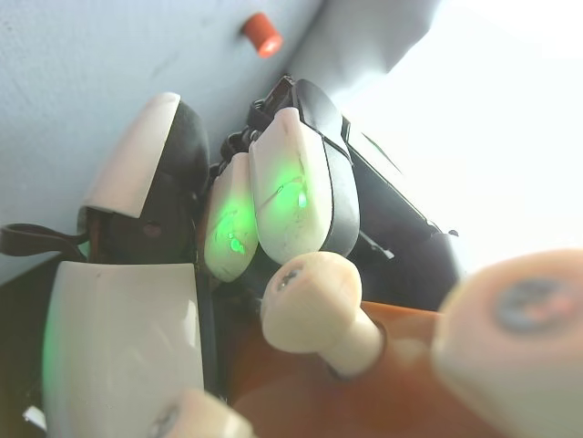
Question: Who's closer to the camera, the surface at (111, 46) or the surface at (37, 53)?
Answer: The surface at (37, 53).

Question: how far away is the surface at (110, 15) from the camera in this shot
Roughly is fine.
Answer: Approx. 213 millimeters.

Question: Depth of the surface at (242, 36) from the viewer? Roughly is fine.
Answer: Approx. 333 millimeters.

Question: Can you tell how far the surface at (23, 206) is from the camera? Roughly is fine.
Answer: Approx. 343 millimeters.

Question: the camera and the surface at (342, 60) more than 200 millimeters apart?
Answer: Yes.

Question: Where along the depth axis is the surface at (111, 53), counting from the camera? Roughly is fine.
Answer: Approx. 242 millimeters.

